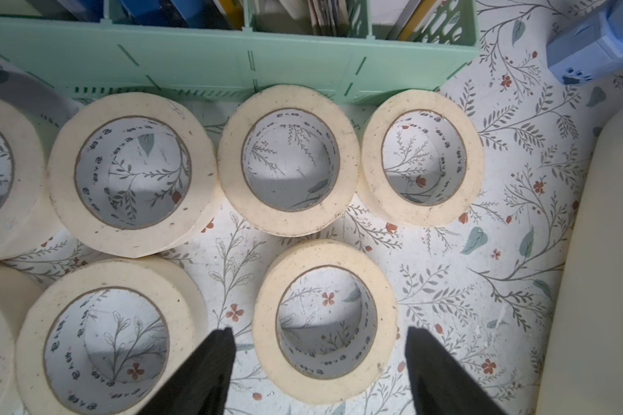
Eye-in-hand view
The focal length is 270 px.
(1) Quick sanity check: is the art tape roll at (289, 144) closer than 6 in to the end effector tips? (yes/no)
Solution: no
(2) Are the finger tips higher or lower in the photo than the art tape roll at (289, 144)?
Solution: lower
